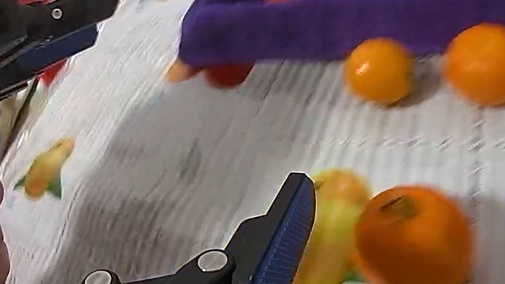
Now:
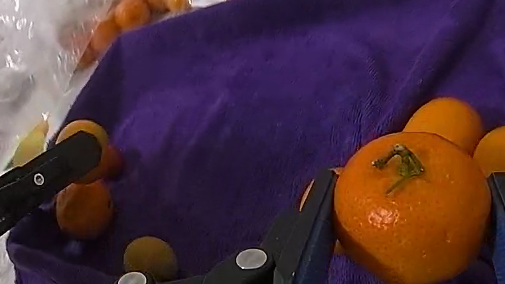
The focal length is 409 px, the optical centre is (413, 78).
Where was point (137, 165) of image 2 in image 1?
out of view
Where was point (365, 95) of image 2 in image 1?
out of view
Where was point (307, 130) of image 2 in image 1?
out of view
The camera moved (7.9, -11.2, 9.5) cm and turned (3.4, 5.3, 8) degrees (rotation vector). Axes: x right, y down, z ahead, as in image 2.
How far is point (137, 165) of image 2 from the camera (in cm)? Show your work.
Same point in image 1: out of view, so can't triangulate
Depth ~ 21.4 cm
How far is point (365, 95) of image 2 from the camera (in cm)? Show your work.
Same point in image 1: out of view, so can't triangulate
Depth ~ 21.4 cm
